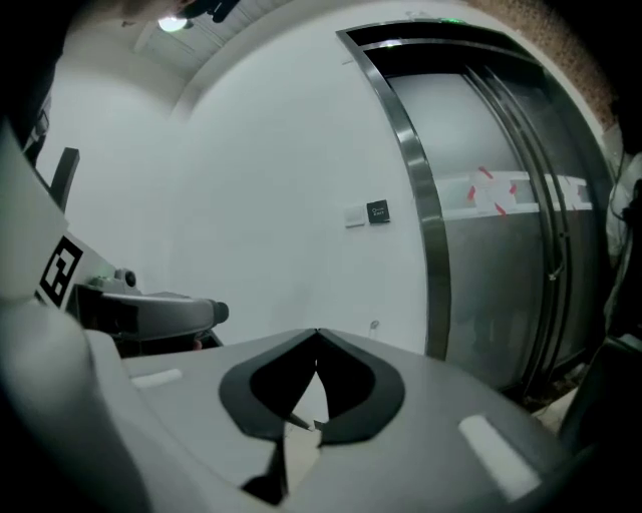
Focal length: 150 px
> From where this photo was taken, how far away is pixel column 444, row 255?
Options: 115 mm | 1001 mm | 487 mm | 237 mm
487 mm
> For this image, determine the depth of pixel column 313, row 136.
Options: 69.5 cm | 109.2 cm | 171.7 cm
69.5 cm
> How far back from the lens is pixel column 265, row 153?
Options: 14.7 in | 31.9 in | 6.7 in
31.9 in
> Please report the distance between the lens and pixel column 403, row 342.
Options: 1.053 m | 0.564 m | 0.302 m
0.564 m
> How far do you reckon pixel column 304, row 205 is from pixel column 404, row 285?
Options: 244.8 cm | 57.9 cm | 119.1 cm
57.9 cm
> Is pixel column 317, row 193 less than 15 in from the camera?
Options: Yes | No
No
